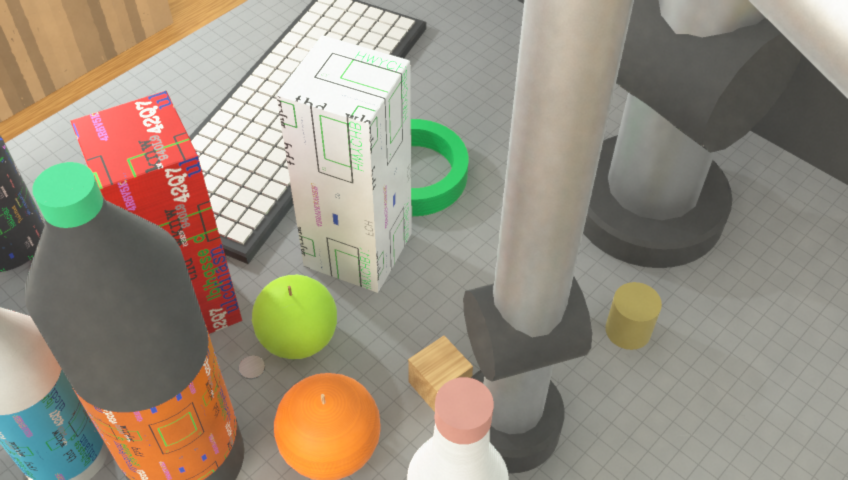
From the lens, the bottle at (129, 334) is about 49.7 centimeters away.
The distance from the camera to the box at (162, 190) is 62.9 centimeters.
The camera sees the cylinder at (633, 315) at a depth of 73.5 centimeters.
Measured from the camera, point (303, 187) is 72.6 centimeters away.
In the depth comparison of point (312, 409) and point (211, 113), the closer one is point (312, 409).
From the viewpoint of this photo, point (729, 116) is 68.2 centimeters away.
